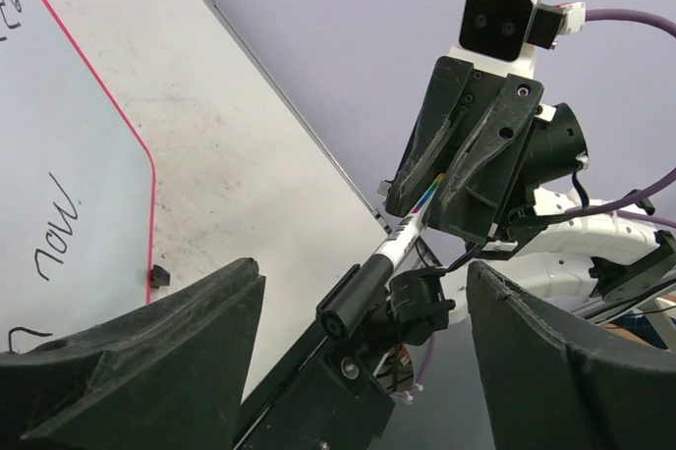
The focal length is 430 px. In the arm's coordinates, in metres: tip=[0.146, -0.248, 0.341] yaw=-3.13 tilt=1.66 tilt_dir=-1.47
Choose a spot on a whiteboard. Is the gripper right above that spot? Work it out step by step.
Whiteboard: pixel (55, 155)
Where the gripper would land: (361, 267)
Error right in the picture: about -0.121 m
Error up in the picture: about 0.156 m
Picture right, in the arm's axes = (cos(yaw), sin(yaw)) = (cos(-3.13), sin(-3.13)) = (-1.000, -0.012)
Picture up, in the arm's axes = (-sin(yaw), cos(yaw)) = (0.012, -1.000)
Move = error right * picture right + error up * picture up = -0.121 * (-1.000, -0.012) + 0.156 * (0.012, -1.000) = (0.123, -0.155) m
New position = tip + move = (0.146, -0.248) + (0.123, -0.155) = (0.269, -0.403) m
Length of the move = sqrt(0.123^2 + (-0.155)^2) = 0.198 m
Lined up (within 0.02 m)? 0.198 >= 0.02, so no
